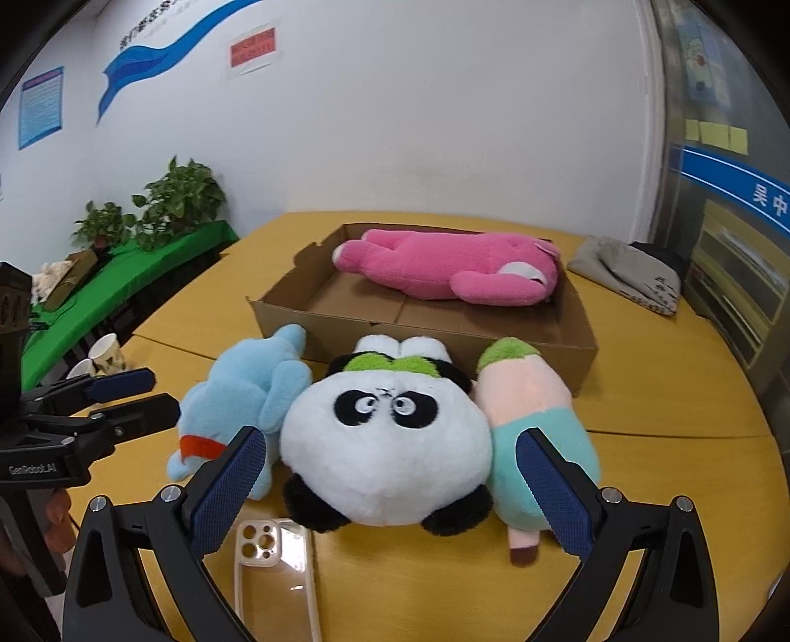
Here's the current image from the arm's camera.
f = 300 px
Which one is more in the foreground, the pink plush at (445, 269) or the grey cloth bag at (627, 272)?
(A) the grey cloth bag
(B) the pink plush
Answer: B
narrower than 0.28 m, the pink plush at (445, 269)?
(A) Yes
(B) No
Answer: A
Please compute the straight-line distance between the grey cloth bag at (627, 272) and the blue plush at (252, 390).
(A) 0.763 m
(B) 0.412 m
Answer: A
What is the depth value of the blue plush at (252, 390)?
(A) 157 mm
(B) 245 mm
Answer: B
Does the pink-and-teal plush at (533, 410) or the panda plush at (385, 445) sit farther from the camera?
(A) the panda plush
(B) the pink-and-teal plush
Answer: B
